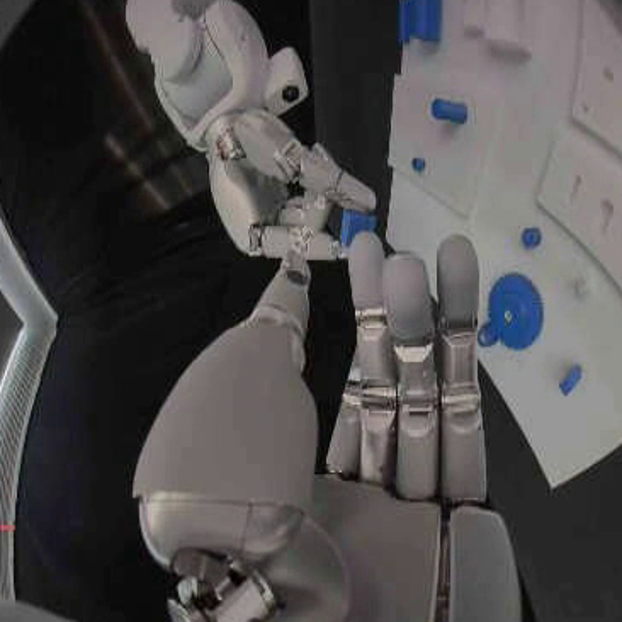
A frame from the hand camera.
The z-distance from the camera to the spot at 505,296 is 17.3 cm.
The actual distance between the spot at 444,102 and the spot at 427,147 is close to 7.6 cm.
The distance separating the spot at 505,296 and the spot at 442,104 is roughly 14.9 cm.
Checking the spot at 386,201 against the spot at 444,102, the farther from the camera turns out to be the spot at 386,201.
The distance between the lens and the spot at 449,220 is 24.4 cm.
The z-distance from the camera to the spot at 427,147 is 23.1 cm.
The distance between the lens and the spot at 442,104 is 15.8 cm.
The z-distance from the camera to the spot at 388,119 is 30.3 cm.
